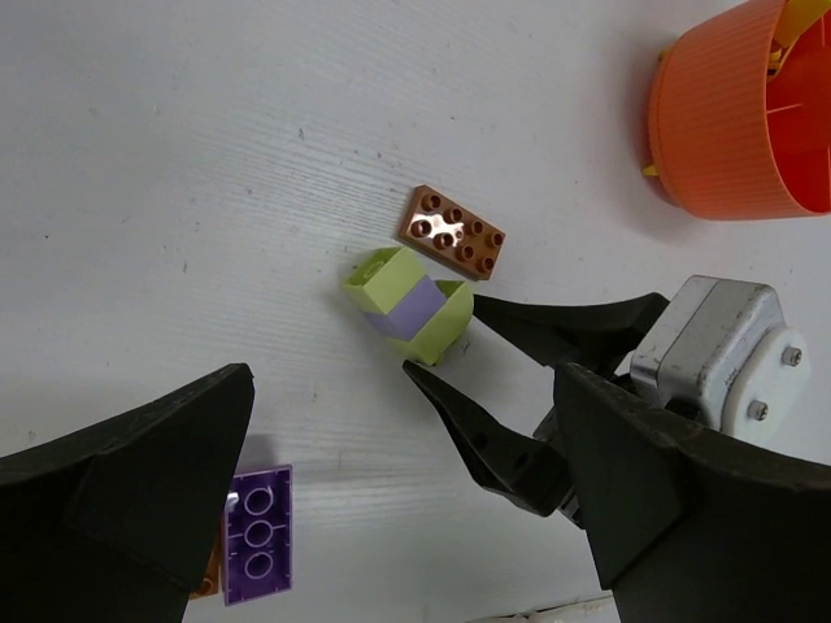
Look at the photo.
<question>If you pan a magnifier upward starting at the photo's bottom edge, which of the purple brick seen at x=257, y=509 or the small pale yellow-green plastic brick seen at x=387, y=275 does it pass over first?</question>
<answer>the purple brick</answer>
<question>If a pointer landed on the purple brick seen at x=257, y=509 when it was meant for the small pale yellow-green plastic brick seen at x=387, y=275, which direction would correct it, left or right?</question>
<answer>right</answer>
<question>Drawing a vertical line through the small pale yellow-green plastic brick seen at x=387, y=275, how many of the purple brick seen at x=257, y=509 and the small pale yellow-green plastic brick seen at x=387, y=275 lie strictly to its left in the picture: one or none?</question>
<answer>one</answer>
